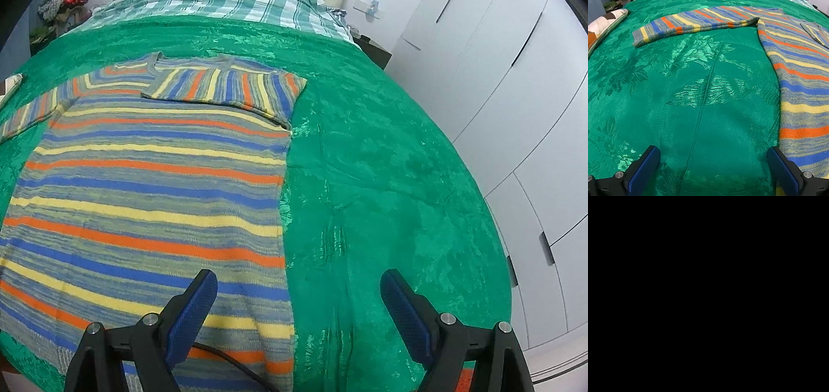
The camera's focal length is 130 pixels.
Tell me: point (742, 20) or point (724, 163), which is nearer the camera? Answer: point (724, 163)
For this image, determine the depth of point (637, 62). Answer: 0.156 meters
For this image, determine the depth of point (714, 30). Answer: 0.192 meters
